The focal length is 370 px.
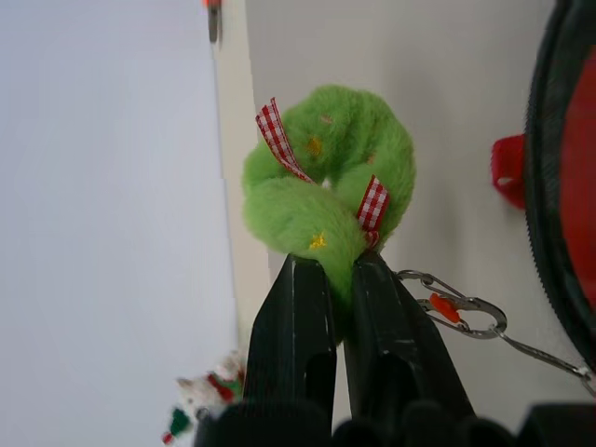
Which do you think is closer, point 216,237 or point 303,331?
point 303,331

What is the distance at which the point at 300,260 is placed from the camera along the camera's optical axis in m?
0.079

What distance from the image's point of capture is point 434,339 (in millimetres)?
66

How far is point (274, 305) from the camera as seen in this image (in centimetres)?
7.1

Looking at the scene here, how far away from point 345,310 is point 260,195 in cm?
3.9

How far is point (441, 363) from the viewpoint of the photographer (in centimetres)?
6.3

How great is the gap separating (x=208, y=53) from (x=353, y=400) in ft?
2.182

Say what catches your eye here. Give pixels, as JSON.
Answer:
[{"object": "zip-pull pompom", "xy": [326, 186]}]

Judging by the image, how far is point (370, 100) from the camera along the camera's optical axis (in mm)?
107

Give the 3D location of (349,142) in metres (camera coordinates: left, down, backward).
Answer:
(-0.015, -0.024, -0.108)

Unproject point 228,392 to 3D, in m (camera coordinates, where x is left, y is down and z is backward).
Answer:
(0.079, 0.185, -0.406)

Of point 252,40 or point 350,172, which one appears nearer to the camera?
point 350,172

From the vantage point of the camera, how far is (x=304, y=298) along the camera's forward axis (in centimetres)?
6.9

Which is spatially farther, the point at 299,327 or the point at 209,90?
the point at 209,90

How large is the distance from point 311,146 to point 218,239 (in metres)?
0.553

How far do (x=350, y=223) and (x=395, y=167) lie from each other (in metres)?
0.029

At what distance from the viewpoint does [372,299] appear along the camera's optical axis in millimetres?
69

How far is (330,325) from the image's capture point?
65 mm
